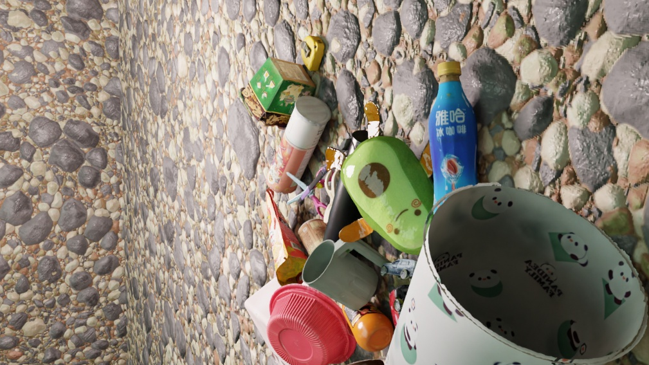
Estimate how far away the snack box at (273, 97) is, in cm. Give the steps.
Edge pixels: (301, 65), (254, 117)
True size parallel to the image plane ≈ 13.9 cm
Apparent size = √((301 - 254)² + (117 - 65)²) = 70 px
Focal length ≈ 590 px
Depth = focal length × true size / apparent size = 590 × 13.9 / 70 = 117.2 cm
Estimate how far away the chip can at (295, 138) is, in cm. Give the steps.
Edge pixels: (317, 98), (281, 192)
True size parallel to the image plane ≈ 20.0 cm
Apparent size = √((317 - 281)² + (192 - 98)²) = 101 px
Depth = focal length × true size / apparent size = 590 × 20.0 / 101 = 116.8 cm
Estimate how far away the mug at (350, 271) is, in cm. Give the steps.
Edge pixels: (309, 255), (375, 293)
True size parallel to the image plane ≈ 12.8 cm
Apparent size = √((375 - 309)² + (293 - 255)²) = 76 px
Depth = focal length × true size / apparent size = 590 × 12.8 / 76 = 99.4 cm
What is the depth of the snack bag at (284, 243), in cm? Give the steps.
Edge pixels: (270, 189), (285, 285)
True size parallel to the image plane ≈ 19.7 cm
Apparent size = √((285 - 270)² + (285 - 189)²) = 97 px
Depth = focal length × true size / apparent size = 590 × 19.7 / 97 = 119.8 cm
